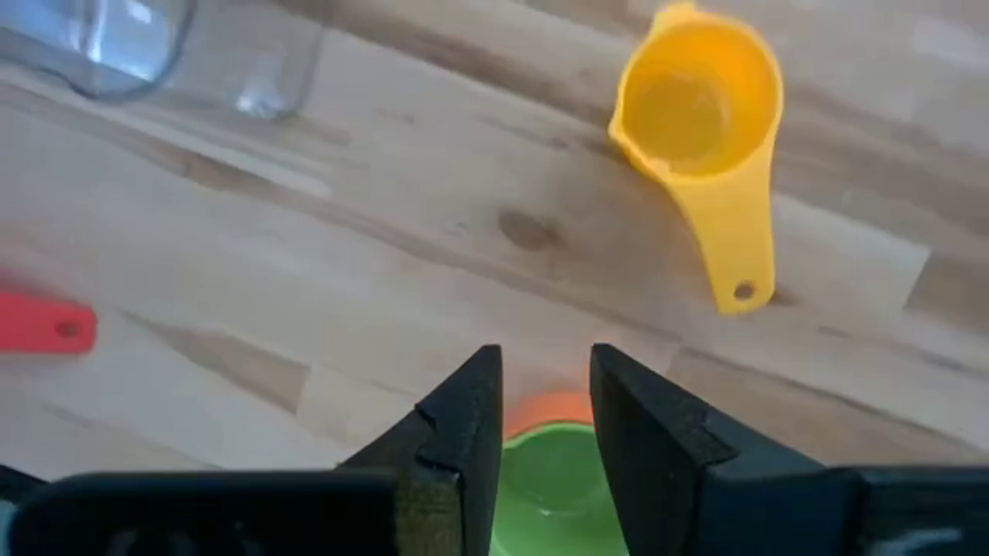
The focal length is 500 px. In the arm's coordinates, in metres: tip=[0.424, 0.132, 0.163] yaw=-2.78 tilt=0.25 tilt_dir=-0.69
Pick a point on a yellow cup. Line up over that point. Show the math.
Yellow cup: pixel (699, 108)
Where the gripper would land: (563, 271)
Gap right in the picture ≈ 0.068 m
Gap up in the picture ≈ 0.086 m
Picture right, in the arm's axes = (cos(yaw), sin(yaw)) = (cos(-2.78), sin(-2.78)) = (-0.935, -0.354)
Picture up, in the arm's axes = (-sin(yaw), cos(yaw)) = (0.354, -0.935)
Move = gap right * picture right + gap up * picture up = 0.068 * (-0.935, -0.354) + 0.086 * (0.354, -0.935) = (-0.033, -0.104) m
Goal = tip + move = (0.424, 0.132) + (-0.033, -0.104) = (0.391, 0.028) m
Distance to move = sqrt((-0.033)^2 + (-0.104)^2) = 0.109 m
Lined up to begin with (within 0.02 m)? 0.109 >= 0.02, so no
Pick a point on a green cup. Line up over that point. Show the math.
Green cup: pixel (553, 508)
Where the gripper would land: (563, 271)
Gap right in the picture ≈ -0.002 m
Gap up in the picture ≈ -0.119 m
Picture right, in the arm's axes = (cos(yaw), sin(yaw)) = (cos(-2.78), sin(-2.78)) = (-0.935, -0.354)
Picture up, in the arm's axes = (-sin(yaw), cos(yaw)) = (0.354, -0.935)
Move = gap right * picture right + gap up * picture up = -0.002 * (-0.935, -0.354) + (-0.119) * (0.354, -0.935) = (-0.040, 0.112) m
Goal = tip + move = (0.424, 0.132) + (-0.040, 0.112) = (0.384, 0.244) m
Distance to move = sqrt((-0.040)^2 + 0.112^2) = 0.119 m
Lined up to begin with (within 0.02 m)? 0.119 >= 0.02, so no
